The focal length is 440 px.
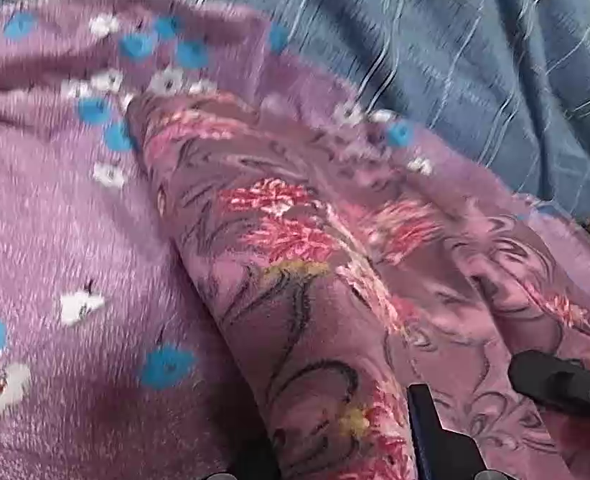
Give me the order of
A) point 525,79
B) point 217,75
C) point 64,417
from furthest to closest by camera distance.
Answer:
1. point 525,79
2. point 217,75
3. point 64,417

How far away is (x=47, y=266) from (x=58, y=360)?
0.165ft

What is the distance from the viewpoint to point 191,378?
173mm

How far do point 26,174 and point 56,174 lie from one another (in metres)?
0.018

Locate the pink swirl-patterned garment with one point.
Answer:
(322,241)

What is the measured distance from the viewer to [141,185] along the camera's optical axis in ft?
0.811

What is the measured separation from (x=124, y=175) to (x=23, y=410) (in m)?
0.150

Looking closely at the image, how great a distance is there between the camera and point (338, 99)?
31.6 cm

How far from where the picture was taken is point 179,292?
7.96 inches

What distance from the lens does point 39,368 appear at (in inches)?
5.85

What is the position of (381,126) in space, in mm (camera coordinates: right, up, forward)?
(63, 86, 332)

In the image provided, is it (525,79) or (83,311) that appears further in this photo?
(525,79)

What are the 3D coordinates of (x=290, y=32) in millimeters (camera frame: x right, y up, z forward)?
(-7, 146, 296)

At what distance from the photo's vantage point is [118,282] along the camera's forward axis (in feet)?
0.640

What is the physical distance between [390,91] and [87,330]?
0.892 ft

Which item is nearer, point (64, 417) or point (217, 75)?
point (64, 417)

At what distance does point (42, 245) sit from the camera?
7.58 inches

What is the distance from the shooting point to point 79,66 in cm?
24.7
